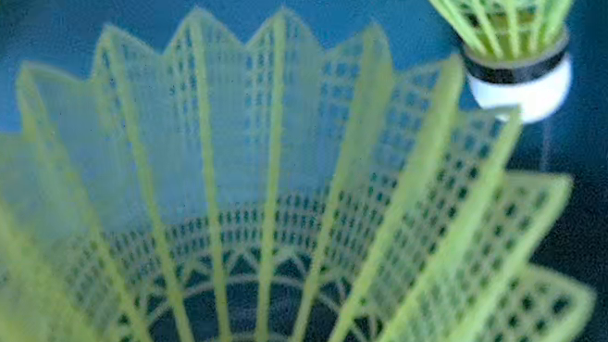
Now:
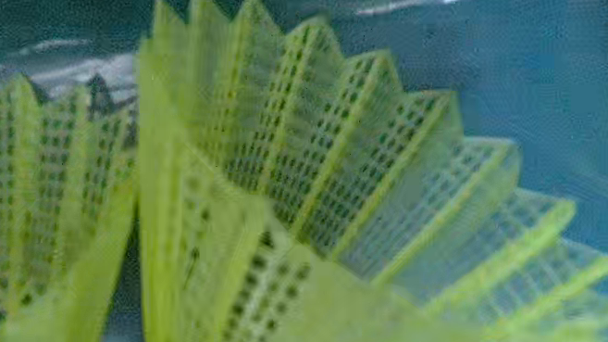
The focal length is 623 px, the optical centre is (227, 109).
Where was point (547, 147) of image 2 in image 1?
out of view
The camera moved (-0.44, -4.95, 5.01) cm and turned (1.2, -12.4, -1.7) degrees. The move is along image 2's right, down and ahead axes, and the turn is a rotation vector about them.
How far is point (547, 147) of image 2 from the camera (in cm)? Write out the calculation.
Same point in image 1: out of view, so can't triangulate
Depth ≈ 11.1 cm
